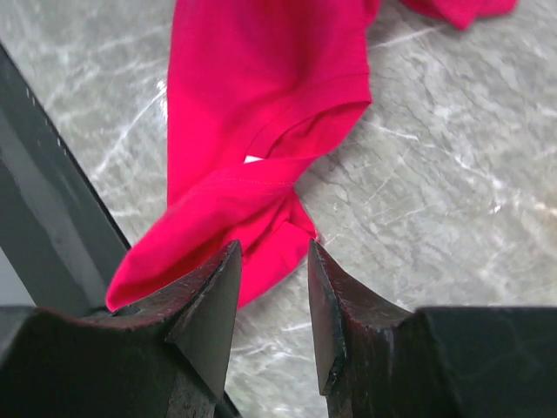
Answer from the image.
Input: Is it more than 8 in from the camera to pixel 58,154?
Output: Yes.
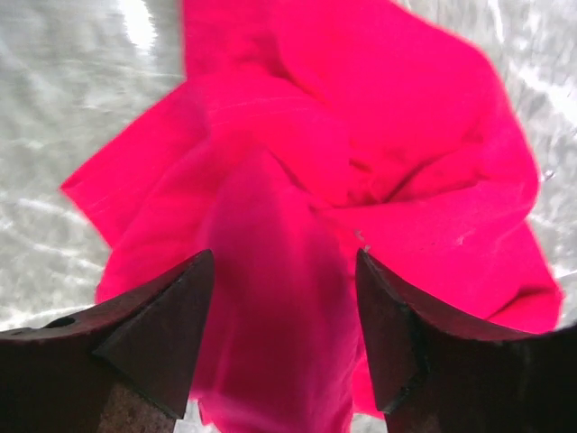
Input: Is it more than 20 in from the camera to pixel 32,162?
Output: No.
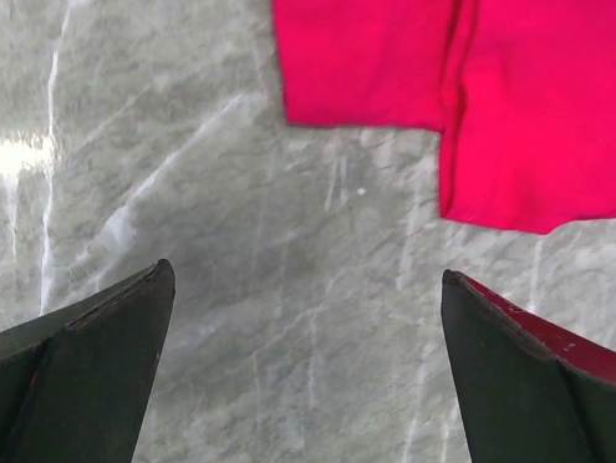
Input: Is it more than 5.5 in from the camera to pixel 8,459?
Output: No.
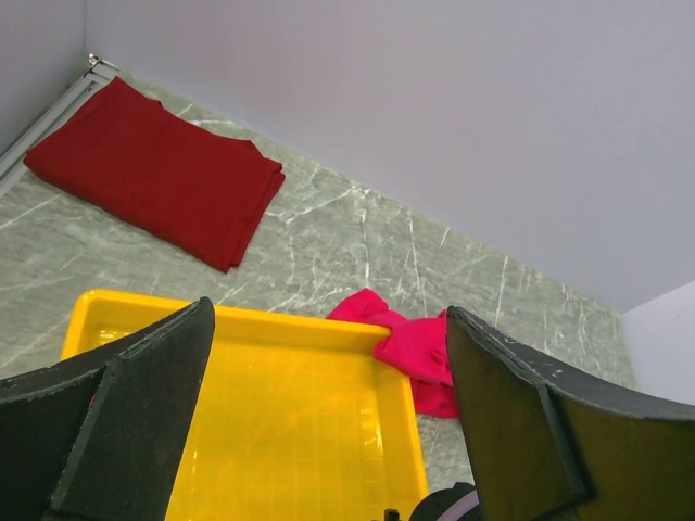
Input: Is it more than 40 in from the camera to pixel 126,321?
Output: No.
